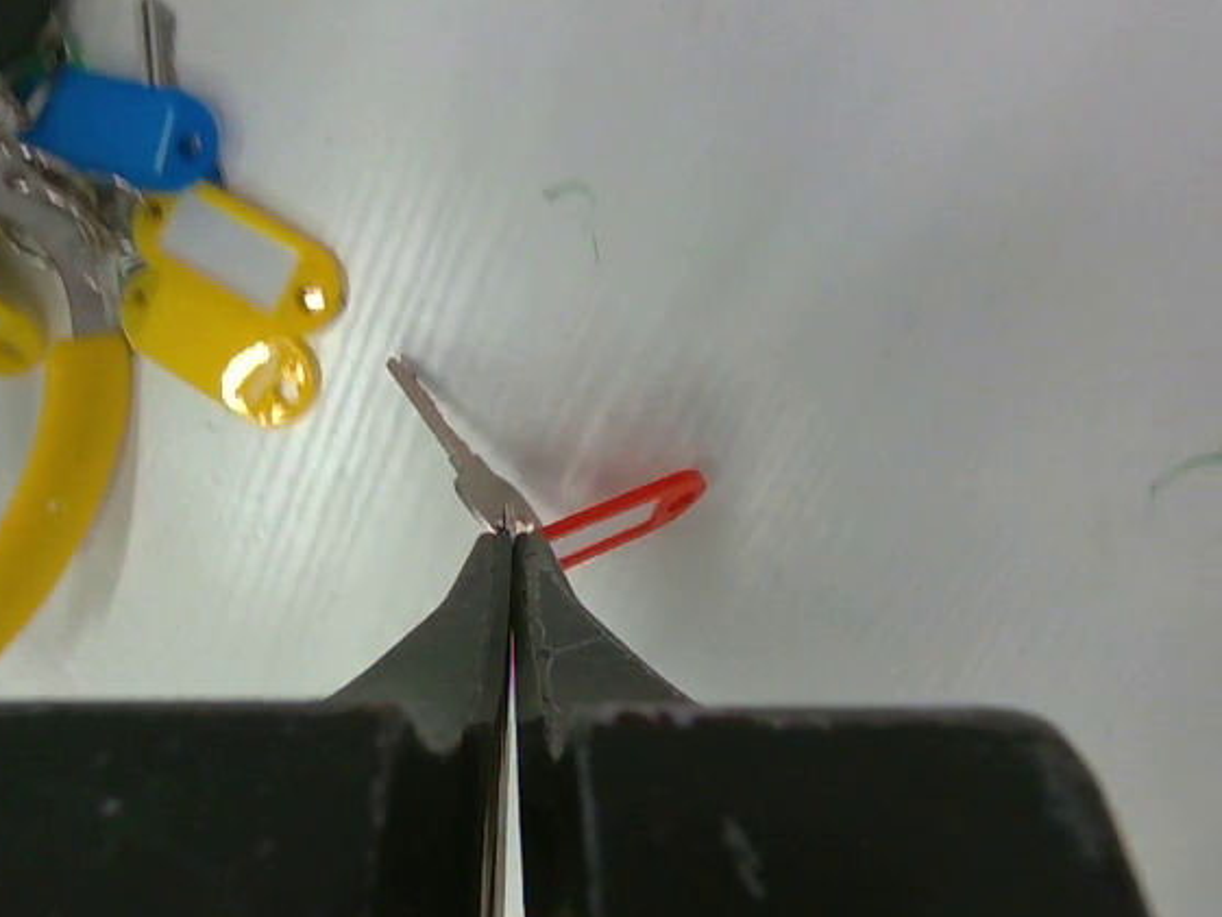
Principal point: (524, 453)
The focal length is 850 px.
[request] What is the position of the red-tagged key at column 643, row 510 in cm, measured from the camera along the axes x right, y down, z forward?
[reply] (2.6, 1.2, 18.3)
